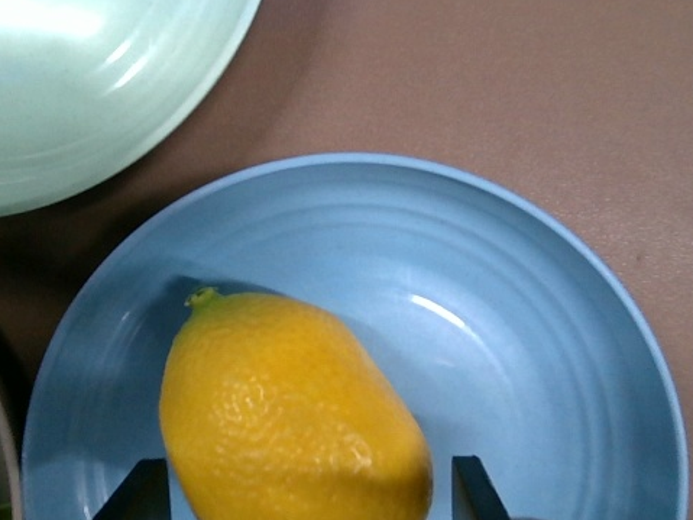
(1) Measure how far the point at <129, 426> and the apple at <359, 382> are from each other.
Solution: I can't answer that: there isn't an apple in the photo.
(2) Where in the image do you see a blue plate, and how far from the camera (in centimeters)?
Solution: <533, 322>, 16.8 centimetres
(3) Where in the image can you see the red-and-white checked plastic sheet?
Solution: I'd need a view that shows the red-and-white checked plastic sheet, and this one doesn't.
(4) what is distance of the point at <115, 81> to the camera
Solution: The point at <115, 81> sits about 16.2 centimetres away.
(5) Find the distance between the point at <583, 229> and the camera.
Solution: Around 18.0 centimetres.
(6) The point at <139, 186> and the lemon at <295, 438>: distance?
Solution: 10.0 centimetres
